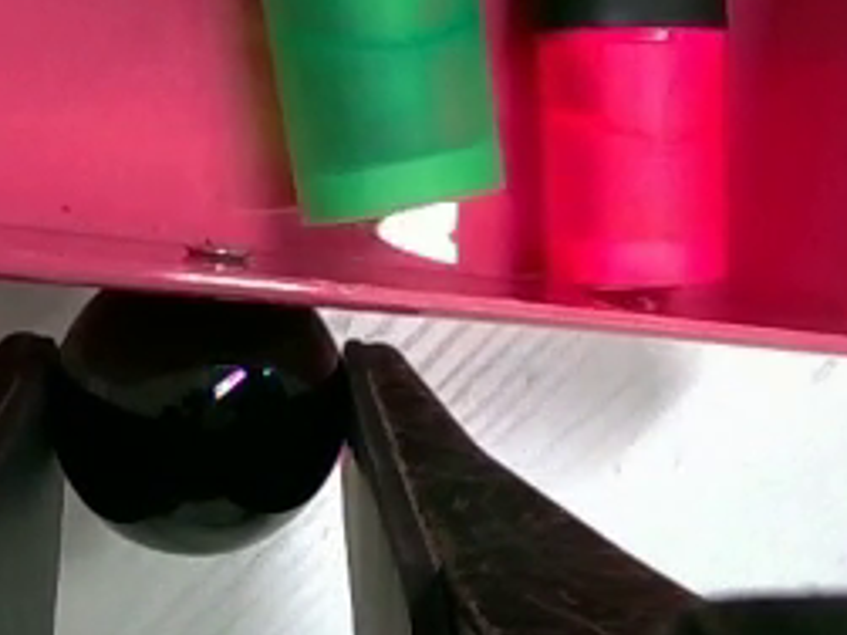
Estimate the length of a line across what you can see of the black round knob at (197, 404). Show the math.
Actual size ≈ 2.4 cm
Opposite edges: (185, 547), (207, 301)
Apparent size = sqrt((207 - 185)^2 + (547 - 301)^2) = 247 px
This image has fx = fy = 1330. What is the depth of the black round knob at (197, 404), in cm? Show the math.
Distance from the camera = focal length * actual size / apparent size = 1330 * 2.4 / 247 = 12.9 cm
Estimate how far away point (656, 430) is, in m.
0.193
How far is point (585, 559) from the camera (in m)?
0.085
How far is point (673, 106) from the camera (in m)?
0.167
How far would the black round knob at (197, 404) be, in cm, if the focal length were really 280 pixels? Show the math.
Distance from the camera = focal length * actual size / apparent size = 280 * 2.4 / 247 = 2.7 cm
